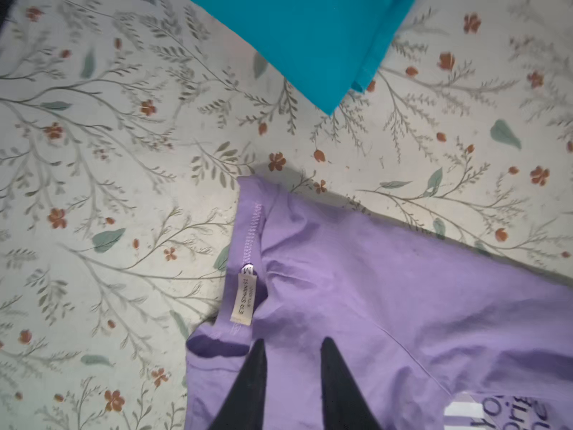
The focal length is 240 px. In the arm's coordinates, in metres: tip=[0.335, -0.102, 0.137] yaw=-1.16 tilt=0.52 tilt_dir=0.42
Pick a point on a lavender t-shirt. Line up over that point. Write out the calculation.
Lavender t-shirt: at (441, 321)
Spot straight below the gripper: (290, 287)
Gap right in the image ≈ 0.129 m
Gap up in the image ≈ -0.029 m
Image right, in the arm's axes = (cos(yaw), sin(yaw)) = (cos(-1.16), sin(-1.16)) = (0.399, -0.917)
Image up, in the arm's axes = (-sin(yaw), cos(yaw)) = (0.917, 0.399)
Move = gap right * image right + gap up * image up = 0.129 * (0.399, -0.917) + (-0.029) * (0.917, 0.399) = (0.025, -0.130) m
Goal = tip + move = (0.335, -0.102) + (0.025, -0.130) = (0.360, -0.232) m
Length of the move = sqrt(0.025^2 + (-0.130)^2) = 0.132 m
Lined up already (within 0.02 m)? 0.132 >= 0.02, so no
